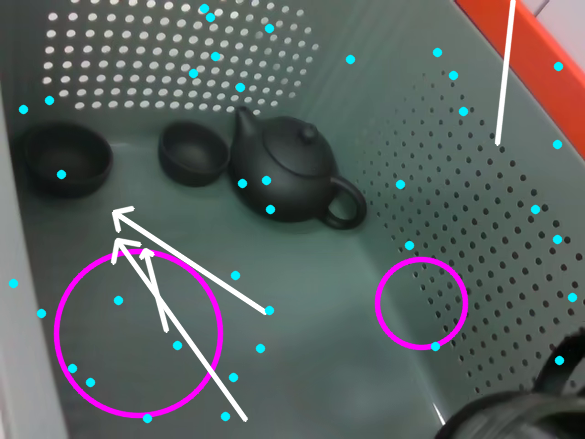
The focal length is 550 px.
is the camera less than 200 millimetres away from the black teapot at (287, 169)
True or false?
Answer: False.
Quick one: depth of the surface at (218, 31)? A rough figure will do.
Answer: Somewhere near 326 millimetres.
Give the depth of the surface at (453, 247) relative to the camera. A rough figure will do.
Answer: Looks like 342 millimetres.
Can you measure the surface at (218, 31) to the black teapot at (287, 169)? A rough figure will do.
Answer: Best guess: 92 millimetres.
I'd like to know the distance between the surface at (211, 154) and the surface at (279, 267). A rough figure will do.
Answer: approx 89 millimetres
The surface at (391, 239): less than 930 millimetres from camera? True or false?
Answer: True.
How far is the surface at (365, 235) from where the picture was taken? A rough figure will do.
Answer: I'd estimate 405 millimetres.
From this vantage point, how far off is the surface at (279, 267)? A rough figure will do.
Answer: The surface at (279, 267) sits about 364 millimetres away.
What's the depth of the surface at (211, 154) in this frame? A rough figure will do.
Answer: Estimated at 375 millimetres.
